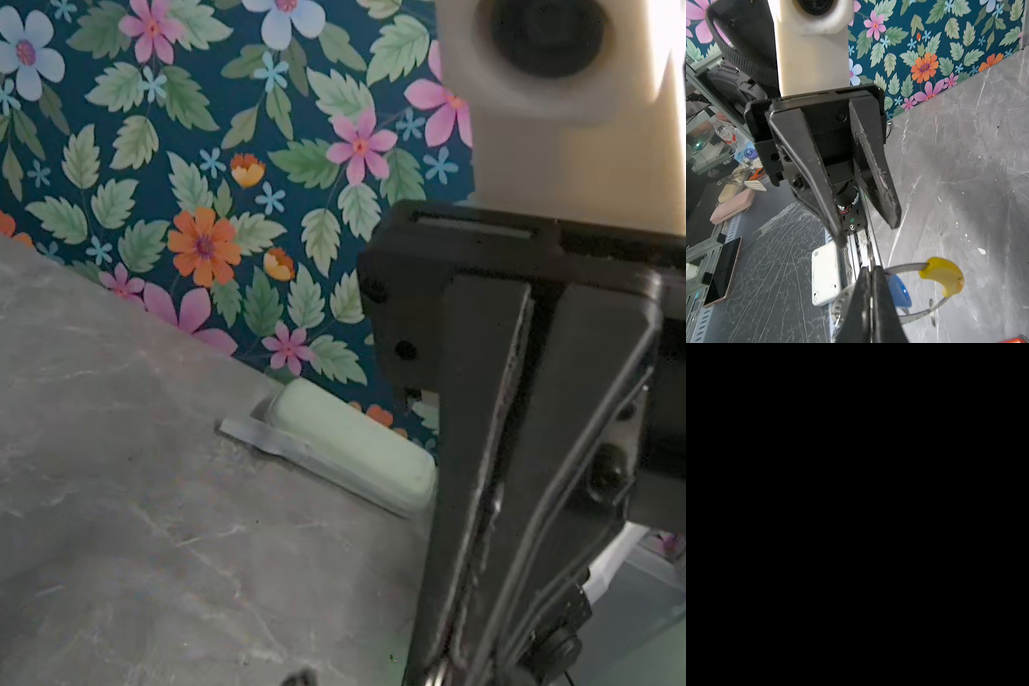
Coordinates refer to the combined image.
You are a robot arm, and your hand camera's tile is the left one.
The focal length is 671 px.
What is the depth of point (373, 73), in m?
0.67
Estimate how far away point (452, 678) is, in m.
0.11
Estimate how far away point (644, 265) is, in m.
0.14
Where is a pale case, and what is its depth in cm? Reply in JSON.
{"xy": [352, 436], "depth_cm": 64.3}
